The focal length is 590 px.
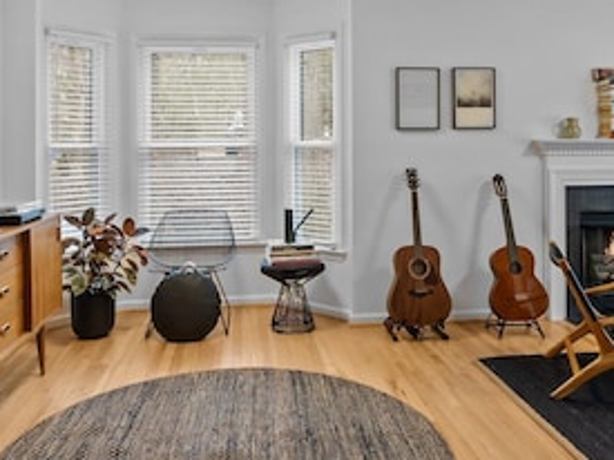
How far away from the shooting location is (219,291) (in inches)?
173

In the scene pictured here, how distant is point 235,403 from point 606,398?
1918 mm

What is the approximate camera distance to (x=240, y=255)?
4.92m

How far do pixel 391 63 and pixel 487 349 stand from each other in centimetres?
213

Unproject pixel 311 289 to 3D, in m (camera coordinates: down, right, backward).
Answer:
(0.45, 0.04, -4.74)

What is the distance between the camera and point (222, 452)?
2599 millimetres

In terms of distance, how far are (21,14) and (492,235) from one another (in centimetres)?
378

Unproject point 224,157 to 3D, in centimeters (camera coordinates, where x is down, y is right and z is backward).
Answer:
(-62, -68, -483)

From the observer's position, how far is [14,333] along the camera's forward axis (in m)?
3.02

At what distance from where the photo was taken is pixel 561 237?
4448 mm

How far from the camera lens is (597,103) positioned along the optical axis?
4.48m

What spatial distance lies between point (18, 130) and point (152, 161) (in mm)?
1016

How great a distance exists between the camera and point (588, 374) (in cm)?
296

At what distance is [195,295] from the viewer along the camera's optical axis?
4.06m

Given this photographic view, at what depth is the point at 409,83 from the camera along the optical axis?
14.1 ft

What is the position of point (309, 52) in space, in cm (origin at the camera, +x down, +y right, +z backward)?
(-145, 2, -462)

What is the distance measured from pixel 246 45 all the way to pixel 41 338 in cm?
267

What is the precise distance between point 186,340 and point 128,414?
43.5 inches
